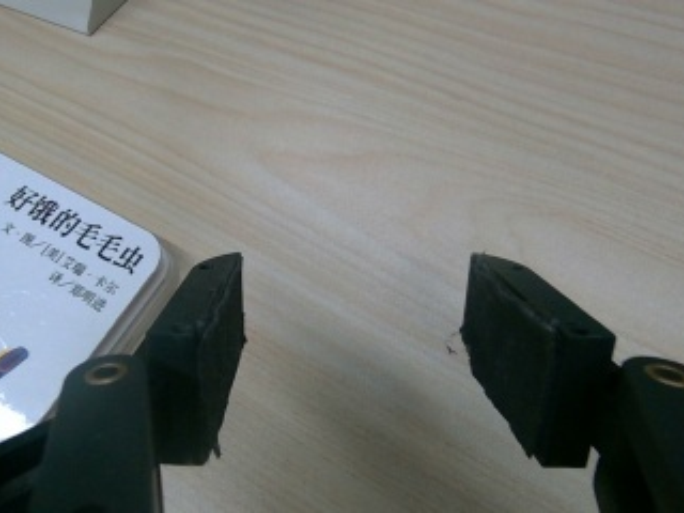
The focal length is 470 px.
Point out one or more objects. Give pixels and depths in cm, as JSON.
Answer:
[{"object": "book", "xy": [63, 266], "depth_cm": 12.5}]

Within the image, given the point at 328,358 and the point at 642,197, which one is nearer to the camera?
the point at 328,358

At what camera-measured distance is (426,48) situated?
18.9 cm

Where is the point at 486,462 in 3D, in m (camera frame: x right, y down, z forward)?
(0.036, 0.052, 0.119)

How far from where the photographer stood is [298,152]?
0.544ft

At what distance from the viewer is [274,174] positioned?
0.531 feet

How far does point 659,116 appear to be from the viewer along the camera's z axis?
0.560 feet

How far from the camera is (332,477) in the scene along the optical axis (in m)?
0.12

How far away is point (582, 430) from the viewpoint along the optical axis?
0.07m

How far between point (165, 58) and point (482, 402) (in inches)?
6.97

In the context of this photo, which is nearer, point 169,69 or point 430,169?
point 430,169

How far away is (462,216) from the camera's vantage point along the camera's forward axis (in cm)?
15.3

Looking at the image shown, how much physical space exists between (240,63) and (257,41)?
14mm

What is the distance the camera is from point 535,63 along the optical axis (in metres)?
0.18

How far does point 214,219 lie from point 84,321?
0.173 ft

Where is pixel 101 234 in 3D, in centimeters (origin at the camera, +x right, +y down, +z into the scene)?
(-7.0, -0.6, 13.0)

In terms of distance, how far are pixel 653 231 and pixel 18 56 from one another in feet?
0.84

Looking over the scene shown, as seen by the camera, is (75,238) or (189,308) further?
(75,238)
